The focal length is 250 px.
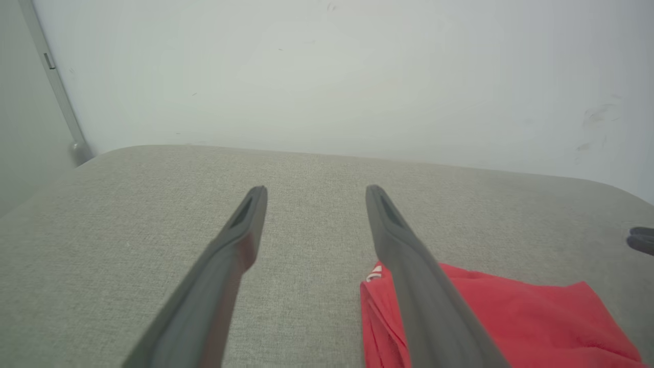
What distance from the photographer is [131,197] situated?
0.317 meters

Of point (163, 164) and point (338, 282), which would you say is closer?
point (338, 282)

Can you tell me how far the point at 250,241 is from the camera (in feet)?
0.266

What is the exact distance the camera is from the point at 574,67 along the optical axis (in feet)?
1.861

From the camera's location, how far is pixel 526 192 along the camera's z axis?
1.364 ft

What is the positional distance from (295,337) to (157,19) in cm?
68.1

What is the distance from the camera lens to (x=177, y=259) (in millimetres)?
242

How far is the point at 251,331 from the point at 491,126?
72.1cm

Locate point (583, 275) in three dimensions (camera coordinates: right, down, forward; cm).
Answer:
(29.4, 11.4, 26.6)

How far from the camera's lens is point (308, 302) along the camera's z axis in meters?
0.219

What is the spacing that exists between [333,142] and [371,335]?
0.526m

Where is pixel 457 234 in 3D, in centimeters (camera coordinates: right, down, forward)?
(16.3, 7.3, 30.5)

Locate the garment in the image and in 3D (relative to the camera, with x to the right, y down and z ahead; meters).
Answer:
(511, 317), at (0.152, 0.116, 0.195)

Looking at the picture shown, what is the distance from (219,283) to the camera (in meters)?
0.066

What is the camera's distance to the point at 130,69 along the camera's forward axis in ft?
1.961

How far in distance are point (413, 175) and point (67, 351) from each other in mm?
451

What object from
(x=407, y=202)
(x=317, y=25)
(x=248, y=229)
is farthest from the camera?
(x=317, y=25)

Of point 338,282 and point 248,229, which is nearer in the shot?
point 248,229
